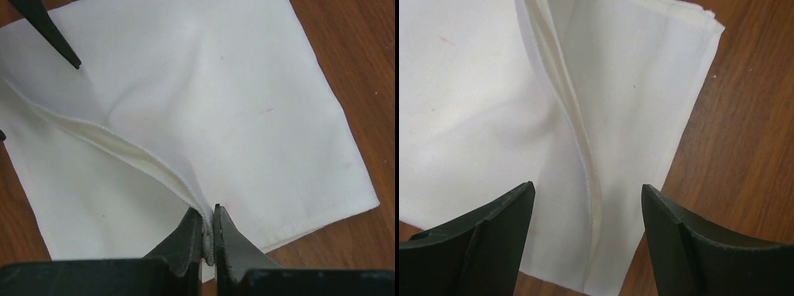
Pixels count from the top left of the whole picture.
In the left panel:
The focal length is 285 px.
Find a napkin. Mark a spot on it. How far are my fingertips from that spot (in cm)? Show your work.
Where the fingertips would meet: pixel (208, 212), depth: about 14.9 cm
Napkin: pixel (213, 101), depth: about 23.3 cm
Forward = object depth - fingertip depth = 23.3 - 14.9 = 8.4 cm
Right of the fingertips: about 0.3 cm
Down from the fingertips: about -8.1 cm
Straight-line distance = sqrt(forward^2 + right^2 + down^2) = sqrt(8.4^2 + 0.3^2 + (-8.1)^2) = 11.7 cm
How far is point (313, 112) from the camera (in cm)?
23.1
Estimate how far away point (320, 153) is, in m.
0.229
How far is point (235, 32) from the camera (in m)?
0.240
